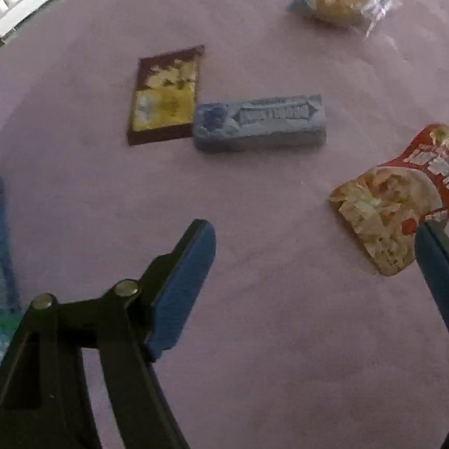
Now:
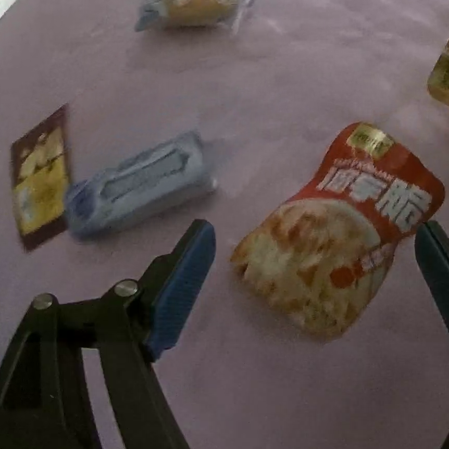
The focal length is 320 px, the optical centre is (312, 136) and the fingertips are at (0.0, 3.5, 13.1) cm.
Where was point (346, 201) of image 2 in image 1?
[424, 172]
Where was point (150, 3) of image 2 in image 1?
out of view
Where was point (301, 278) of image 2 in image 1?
[381, 219]
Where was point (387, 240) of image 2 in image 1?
[446, 208]
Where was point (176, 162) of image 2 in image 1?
[305, 112]
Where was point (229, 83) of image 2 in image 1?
[350, 73]
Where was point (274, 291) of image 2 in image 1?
[361, 224]
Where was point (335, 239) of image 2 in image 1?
[411, 197]
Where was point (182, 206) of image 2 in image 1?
[296, 146]
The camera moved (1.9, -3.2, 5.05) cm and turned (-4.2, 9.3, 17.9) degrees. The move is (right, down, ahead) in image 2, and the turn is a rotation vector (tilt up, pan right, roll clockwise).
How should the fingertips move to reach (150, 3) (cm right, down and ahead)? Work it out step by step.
Same point in image 1: out of view, so can't triangulate
Depth by eye ≈ 16.7 cm
Right of the camera ≈ -10.0 cm
Down from the camera ≈ -8.2 cm
Offset = (right, down, depth) - fingertips = (-10.0, -8.2, 16.7) - (0.0, 3.5, 13.1) = (-10.0, -11.7, 3.6) cm
Is that point where the fingertips would close? no
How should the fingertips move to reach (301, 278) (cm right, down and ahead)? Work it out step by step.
Same point in image 1: (381, 219)
Lens distortion: significant, but it mostly cancels in the depth
Without the rotation = (381, 219) rotated by (4.2, -9.3, -17.9) degrees = (346, 177)
Disparity in y = 177 - 278 = -101 px
Pixels from centre = 177 - 136 = 41 px
Depth = (focal length * move down - pixels from centre * move ahead) / disparity = (320 * (-3.2) - 41 * 5.05) / (-101) = (-1024 - 207.05) / (-101) = -1231.05 / (-101) = 12.2 cm
Right of the camera ≈ -0.4 cm
Down from the camera ≈ 5.8 cm
Offset = (right, down, depth) - fingertips = (-0.4, 5.8, 12.2) - (0.0, 3.5, 13.1) = (-0.4, 2.3, -0.9) cm
Is that point where the fingertips would close? no
